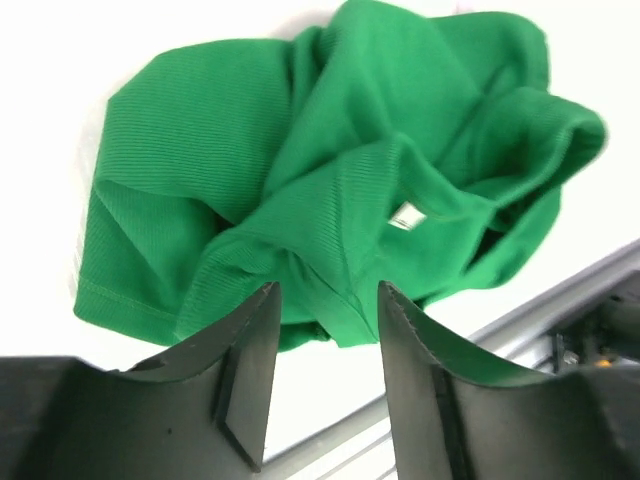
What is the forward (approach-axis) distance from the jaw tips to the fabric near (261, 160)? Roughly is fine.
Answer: Close to 6 cm.
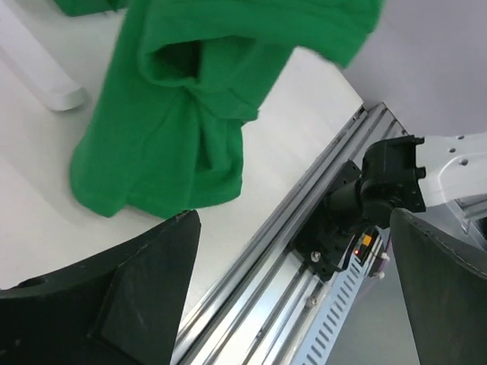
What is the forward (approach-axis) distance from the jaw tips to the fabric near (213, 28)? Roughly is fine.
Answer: Close to 9 cm.
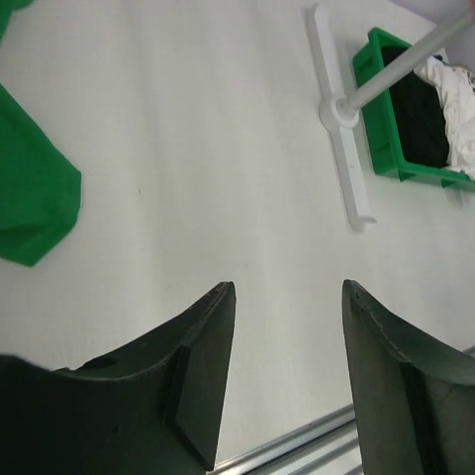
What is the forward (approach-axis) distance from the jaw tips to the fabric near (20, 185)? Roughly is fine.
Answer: Close to 15 cm.
